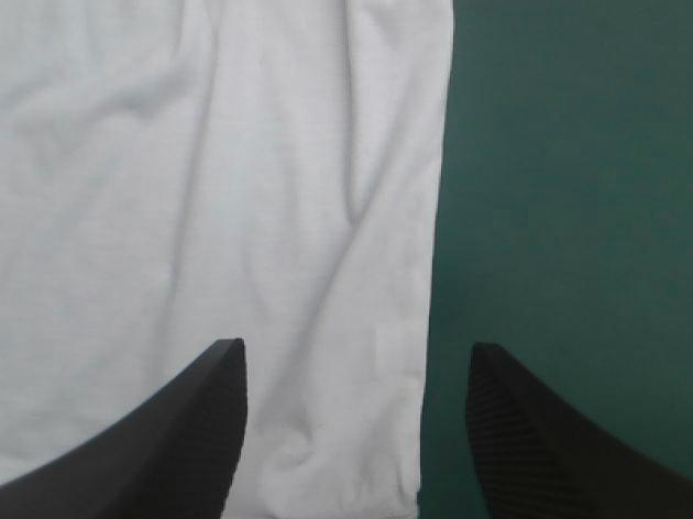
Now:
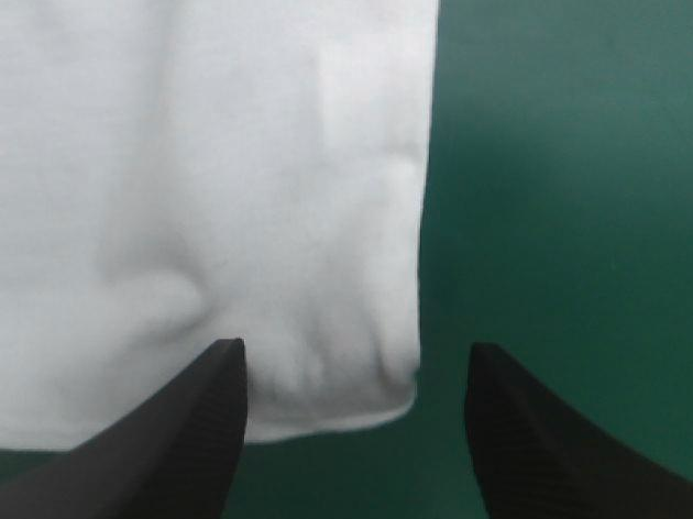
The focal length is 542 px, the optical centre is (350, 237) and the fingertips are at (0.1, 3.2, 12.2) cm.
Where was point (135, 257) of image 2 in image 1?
[277, 419]
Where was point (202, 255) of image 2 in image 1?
[312, 419]
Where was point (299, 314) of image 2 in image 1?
[357, 458]
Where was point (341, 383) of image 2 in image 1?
[378, 496]
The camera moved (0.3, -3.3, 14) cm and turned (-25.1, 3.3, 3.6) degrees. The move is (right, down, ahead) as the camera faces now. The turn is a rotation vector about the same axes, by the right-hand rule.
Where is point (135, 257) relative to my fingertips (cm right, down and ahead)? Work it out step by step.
Match in image 1: (277, 419)
Lens distortion: small
Corrected for the turn = (277, 419) rotated by (25.1, -3.3, -3.6) degrees = (253, 180)
Shift in x = 253 − 135 = 118 px
Pixels from centre = 253 − 350 = -97 px
Depth = (focal length × move right − pixels from centre × move ahead) ÷ shift = (542 × 0.3 − (-97) × 14) ÷ 118 = (162.6 − (-1358)) ÷ 118 = 1520.6 ÷ 118 = 12.9 cm
Right of the camera = (x − centre x) × depth ÷ focal length = (135 − 350) × 12.9 ÷ 542 = -5.1 cm
Down from the camera = (y − centre y) × depth ÷ focal length = (257 − 237) × 12.9 ÷ 542 = 0.5 cm
Offset = (right, down, depth) − fingertips = (-5.1, 0.5, 12.9) − (0.1, 3.2, 12.2) = (-5.2, -2.7, 0.7) cm
Is that point where the fingertips would close? no
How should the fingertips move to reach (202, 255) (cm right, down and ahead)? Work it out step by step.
Match in image 1: (312, 419)
Lens distortion: small
Corrected for the turn = (312, 419) rotated by (25.1, -3.3, -3.6) degrees = (286, 178)
Shift in x = 286 − 202 = 84 px
Pixels from centre = 286 − 350 = -64 px
Depth = (focal length × move right − pixels from centre × move ahead) ÷ shift = (542 × 0.3 − (-64) × 14) ÷ 84 = (162.6 − (-896)) ÷ 84 = 1058.6 ÷ 84 = 12.6 cm
Right of the camera = (x − centre x) × depth ÷ focal length = (202 − 350) × 12.6 ÷ 542 = -3.4 cm
Down from the camera = (y − centre y) × depth ÷ focal length = (255 − 237) × 12.6 ÷ 542 = 0.4 cm
Offset = (right, down, depth) − fingertips = (-3.4, 0.4, 12.6) − (0.1, 3.2, 12.2) = (-3.5, -2.8, 0.4) cm
Is that point where the fingertips would close? no
